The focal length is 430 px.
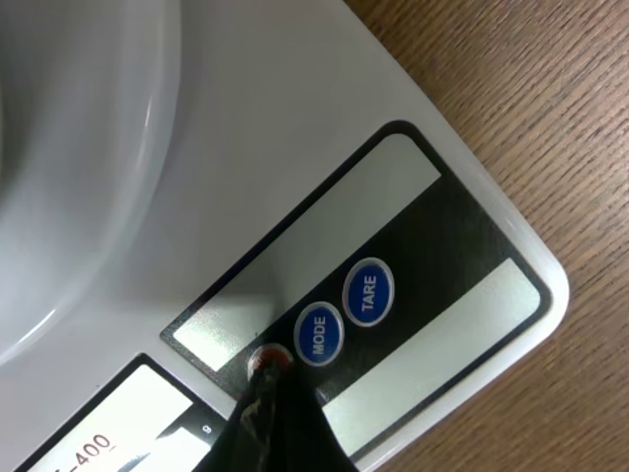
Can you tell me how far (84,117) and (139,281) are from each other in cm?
3.5

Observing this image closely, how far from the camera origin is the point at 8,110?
0.067 metres

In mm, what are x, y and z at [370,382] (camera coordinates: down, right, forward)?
(33, 13, 98)

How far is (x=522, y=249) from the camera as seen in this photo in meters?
0.093

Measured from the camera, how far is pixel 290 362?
0.306ft

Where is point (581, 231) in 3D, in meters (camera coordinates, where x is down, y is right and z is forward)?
(-0.001, 0.066, 0.110)

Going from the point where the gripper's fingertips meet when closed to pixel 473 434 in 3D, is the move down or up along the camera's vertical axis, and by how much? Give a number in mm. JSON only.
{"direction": "down", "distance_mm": 21}

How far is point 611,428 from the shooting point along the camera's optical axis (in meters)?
0.119

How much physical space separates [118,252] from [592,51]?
0.380ft

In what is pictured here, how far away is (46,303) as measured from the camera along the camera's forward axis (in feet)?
0.247

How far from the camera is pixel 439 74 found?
0.103 meters

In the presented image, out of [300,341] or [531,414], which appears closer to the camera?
[300,341]

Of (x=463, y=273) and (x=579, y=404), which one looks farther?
(x=579, y=404)

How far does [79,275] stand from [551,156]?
0.356 ft

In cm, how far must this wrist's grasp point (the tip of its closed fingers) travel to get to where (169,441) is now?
3.1

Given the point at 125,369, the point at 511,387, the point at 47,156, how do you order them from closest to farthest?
1. the point at 47,156
2. the point at 125,369
3. the point at 511,387

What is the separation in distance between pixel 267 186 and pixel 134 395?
0.057m

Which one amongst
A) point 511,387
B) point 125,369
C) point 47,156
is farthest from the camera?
point 511,387

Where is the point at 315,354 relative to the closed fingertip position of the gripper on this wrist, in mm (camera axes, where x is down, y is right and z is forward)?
(-7, 7, 0)

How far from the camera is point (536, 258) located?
0.307ft

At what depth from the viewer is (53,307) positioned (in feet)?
0.249

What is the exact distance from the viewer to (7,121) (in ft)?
0.221

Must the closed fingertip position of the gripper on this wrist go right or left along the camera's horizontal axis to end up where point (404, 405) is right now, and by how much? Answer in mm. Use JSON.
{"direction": "right", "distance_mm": 28}

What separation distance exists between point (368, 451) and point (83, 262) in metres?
0.078

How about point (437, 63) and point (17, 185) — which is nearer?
point (17, 185)

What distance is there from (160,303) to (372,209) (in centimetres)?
4.9

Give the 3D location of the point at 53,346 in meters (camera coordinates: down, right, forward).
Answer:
(0.024, -0.057, 0.089)
